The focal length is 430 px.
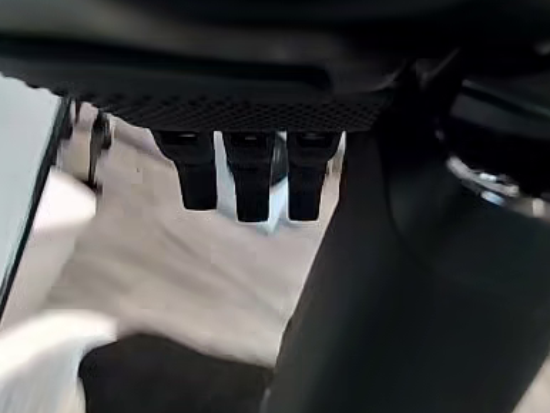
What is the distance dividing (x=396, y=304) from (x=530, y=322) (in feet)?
0.06

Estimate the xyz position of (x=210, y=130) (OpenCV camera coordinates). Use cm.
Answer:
(-1.3, -1.5, 8.5)

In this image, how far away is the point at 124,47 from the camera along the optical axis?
0.06 metres

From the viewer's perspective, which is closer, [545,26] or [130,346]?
[545,26]

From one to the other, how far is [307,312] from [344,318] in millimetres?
11

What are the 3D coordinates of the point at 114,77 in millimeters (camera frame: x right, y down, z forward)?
(-23, -19, 63)

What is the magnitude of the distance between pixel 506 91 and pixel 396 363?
44mm

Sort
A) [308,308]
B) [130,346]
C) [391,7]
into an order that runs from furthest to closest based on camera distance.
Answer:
[130,346] → [308,308] → [391,7]

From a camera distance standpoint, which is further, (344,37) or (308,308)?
(308,308)

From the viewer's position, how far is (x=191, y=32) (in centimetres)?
5.4

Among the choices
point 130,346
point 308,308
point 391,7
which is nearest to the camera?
point 391,7

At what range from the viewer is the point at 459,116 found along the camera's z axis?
0.06m

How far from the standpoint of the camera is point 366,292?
68mm

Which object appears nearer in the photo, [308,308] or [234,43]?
[234,43]

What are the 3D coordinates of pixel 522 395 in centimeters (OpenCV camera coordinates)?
(4.1, 3.2, 7.2)

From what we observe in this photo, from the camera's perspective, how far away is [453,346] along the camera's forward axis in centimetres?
6.7

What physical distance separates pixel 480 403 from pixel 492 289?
0.02 m

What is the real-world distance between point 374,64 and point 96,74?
0.129ft

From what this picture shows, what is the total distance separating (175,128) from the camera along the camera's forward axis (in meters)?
0.09

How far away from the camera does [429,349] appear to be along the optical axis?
0.07 meters

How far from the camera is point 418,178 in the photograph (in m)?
0.06

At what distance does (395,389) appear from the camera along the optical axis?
0.07 metres
